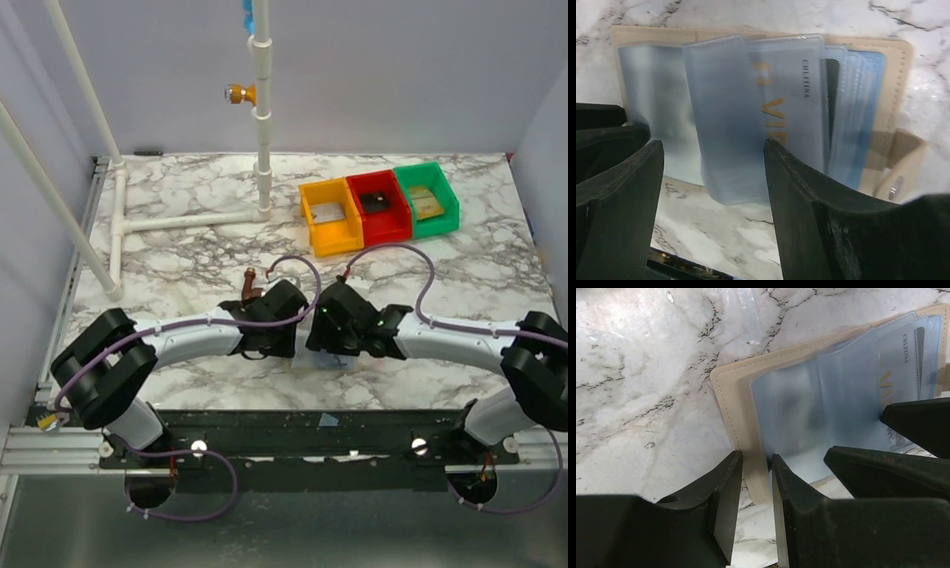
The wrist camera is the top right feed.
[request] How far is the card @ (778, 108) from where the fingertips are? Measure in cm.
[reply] ~3.9 cm
